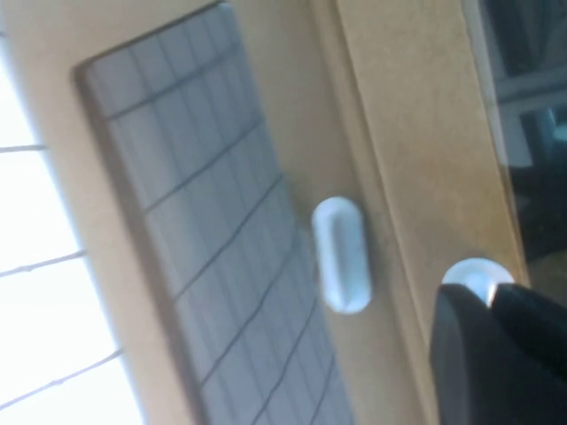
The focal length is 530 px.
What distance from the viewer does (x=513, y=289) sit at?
10.8 centimetres

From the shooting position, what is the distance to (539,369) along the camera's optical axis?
2.94 inches

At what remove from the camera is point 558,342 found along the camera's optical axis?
86 mm

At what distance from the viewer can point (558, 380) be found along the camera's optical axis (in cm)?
7.1

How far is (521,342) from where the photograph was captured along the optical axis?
0.091 metres

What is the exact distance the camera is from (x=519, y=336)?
9.4 centimetres

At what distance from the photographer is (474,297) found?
10.3cm

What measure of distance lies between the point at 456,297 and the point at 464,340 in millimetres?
20

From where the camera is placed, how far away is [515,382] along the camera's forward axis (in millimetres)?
69

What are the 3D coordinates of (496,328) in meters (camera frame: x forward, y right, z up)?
(0.089, 0.036, -0.018)

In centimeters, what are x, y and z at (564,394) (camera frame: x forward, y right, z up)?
(6.5, 3.5, -2.1)

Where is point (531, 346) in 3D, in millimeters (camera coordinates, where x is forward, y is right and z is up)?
(91, 43, -22)

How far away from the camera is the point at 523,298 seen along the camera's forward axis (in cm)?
10.2
